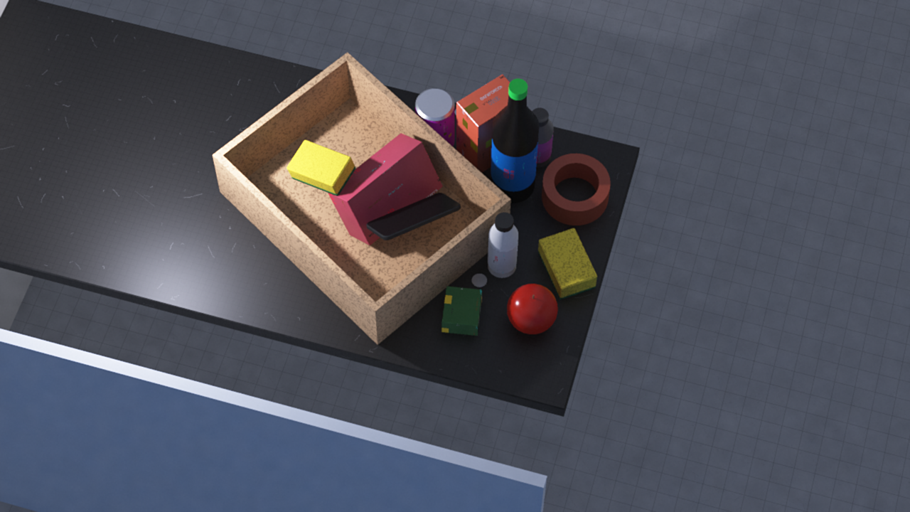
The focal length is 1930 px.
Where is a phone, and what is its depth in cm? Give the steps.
Pixel: (413, 216)
Edges: (374, 233), (452, 199)
Size in the image = √((452 - 374)² + (233 - 199)²) = 85 px
Actual size ≈ 14.8 cm
Depth = focal length · actual size / size in the image = 1930 · 14.8 / 85 = 336.0 cm
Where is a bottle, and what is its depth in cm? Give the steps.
Pixel: (515, 145)
Edges: (492, 139), (537, 142)
Size in the image = √((537 - 492)² + (142 - 139)²) = 45 px
Actual size ≈ 7.4 cm
Depth = focal length · actual size / size in the image = 1930 · 7.4 / 45 = 317.4 cm
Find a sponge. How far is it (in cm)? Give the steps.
Pixel: (321, 168)
Edges: (294, 157), (348, 178)
Size in the image = √((348 - 294)² + (178 - 157)²) = 58 px
Actual size ≈ 10.0 cm
Depth = focal length · actual size / size in the image = 1930 · 10.0 / 58 = 332.8 cm
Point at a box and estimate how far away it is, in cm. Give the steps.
Pixel: (461, 311)
Edges: (459, 333), (464, 288)
Size in the image = √((464 - 459)² + (333 - 288)²) = 45 px
Actual size ≈ 7.6 cm
Depth = focal length · actual size / size in the image = 1930 · 7.6 / 45 = 326.0 cm
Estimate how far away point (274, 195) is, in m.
3.298
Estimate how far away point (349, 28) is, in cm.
428.7
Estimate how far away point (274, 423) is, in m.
2.990
